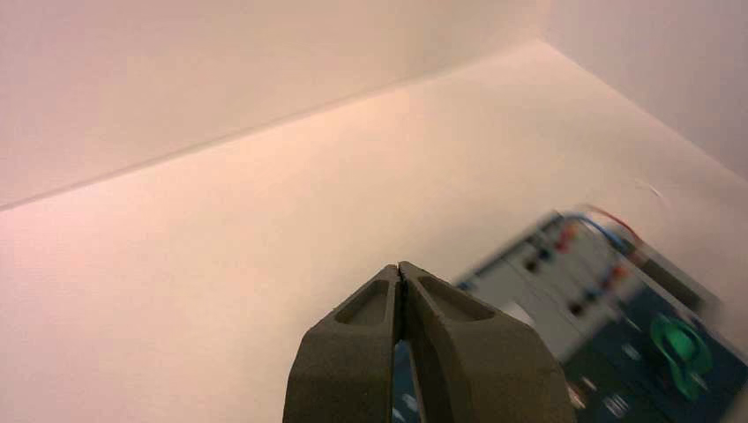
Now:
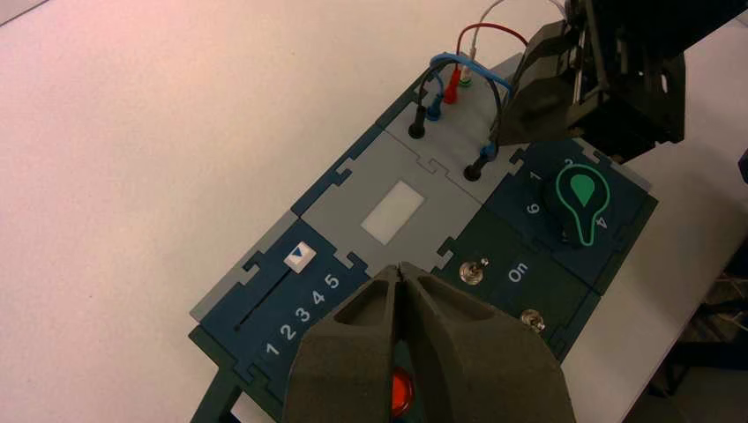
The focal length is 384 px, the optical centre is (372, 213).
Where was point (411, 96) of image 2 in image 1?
[529, 239]
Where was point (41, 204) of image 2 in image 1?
[222, 259]
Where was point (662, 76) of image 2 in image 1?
moved
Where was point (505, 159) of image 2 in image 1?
[607, 306]
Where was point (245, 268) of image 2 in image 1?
hidden
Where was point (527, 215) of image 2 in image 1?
[625, 355]
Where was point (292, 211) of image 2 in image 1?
hidden
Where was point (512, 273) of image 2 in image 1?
[612, 404]
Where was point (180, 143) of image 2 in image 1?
[330, 237]
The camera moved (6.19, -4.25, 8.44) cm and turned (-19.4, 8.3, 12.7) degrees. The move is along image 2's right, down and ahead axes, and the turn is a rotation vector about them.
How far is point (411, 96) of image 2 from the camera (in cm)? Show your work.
Match in image 1: (529, 239)
Lens distortion: small
Without the rotation = (529, 239) rotated by (19.4, -8.3, -12.7) degrees = (461, 79)
Parallax in x = 461 − 411 = 50 px
Pixels from centre = 461 − 372 = 89 px
Depth = (focal length × move right − pixels from centre × move ahead) ÷ parallax = (384 × 6.19 − 89 × 8.44) ÷ 50 = (2376.96 − 751.16) ÷ 50 = 1625.8 ÷ 50 = 32.5 cm
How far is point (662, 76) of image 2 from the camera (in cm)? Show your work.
Match in image 1: it moved, so can't triangulate
Depth ≈ 18.7 cm
